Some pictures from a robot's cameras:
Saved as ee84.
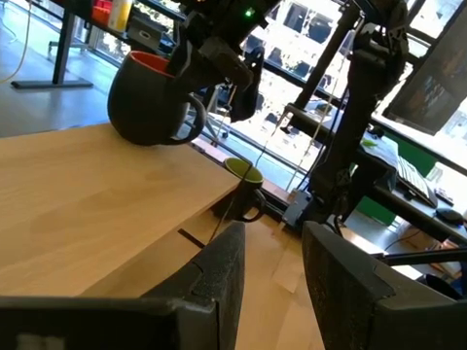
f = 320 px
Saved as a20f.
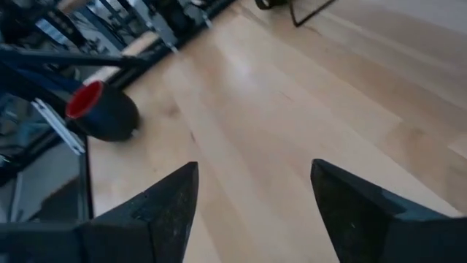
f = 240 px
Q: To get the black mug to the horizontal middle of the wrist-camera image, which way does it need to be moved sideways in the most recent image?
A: right
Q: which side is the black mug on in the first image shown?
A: left
